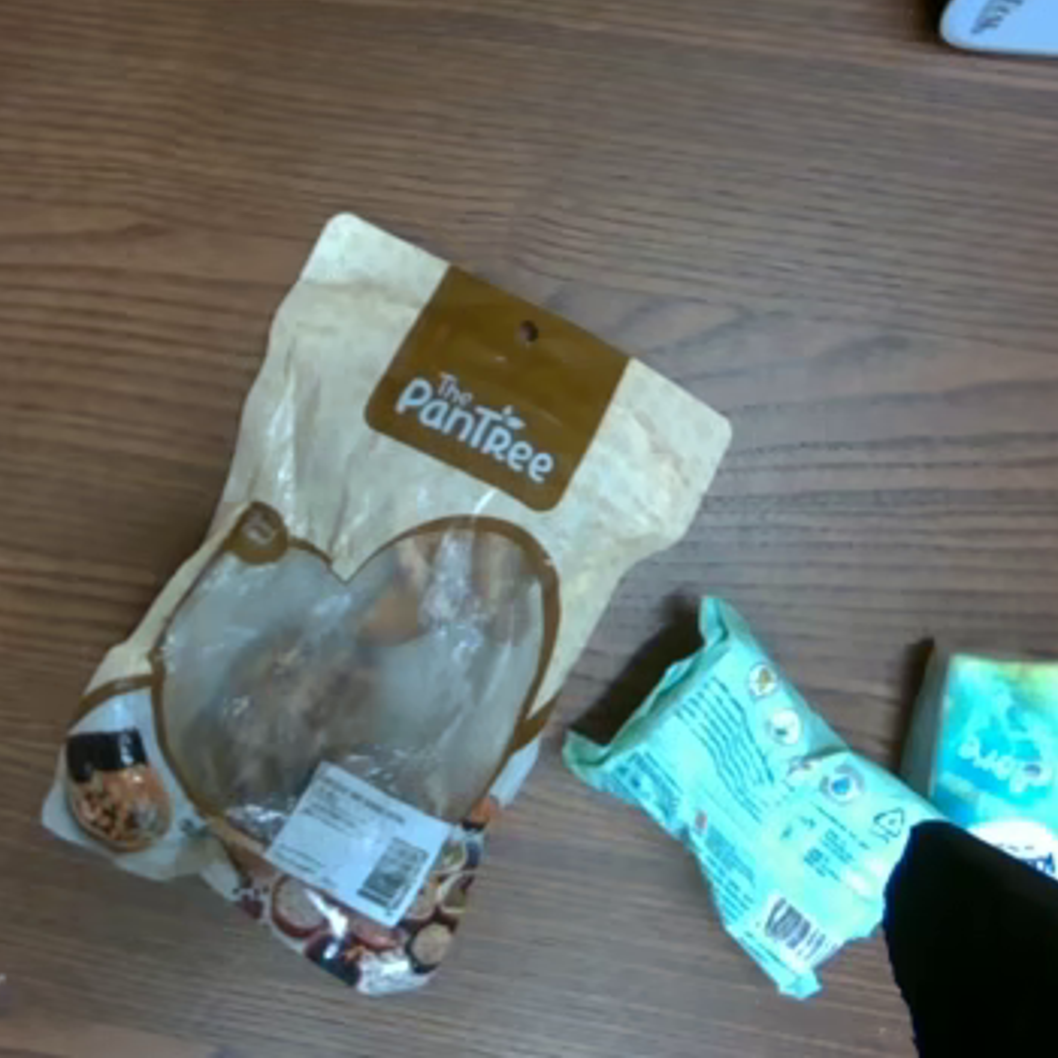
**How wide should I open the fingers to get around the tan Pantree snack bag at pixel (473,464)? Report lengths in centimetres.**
12.9cm

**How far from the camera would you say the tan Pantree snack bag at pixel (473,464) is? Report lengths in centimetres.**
30.9cm

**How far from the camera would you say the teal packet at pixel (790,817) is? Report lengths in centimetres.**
31.6cm

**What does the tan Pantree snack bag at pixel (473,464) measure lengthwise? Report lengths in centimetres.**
21.5cm

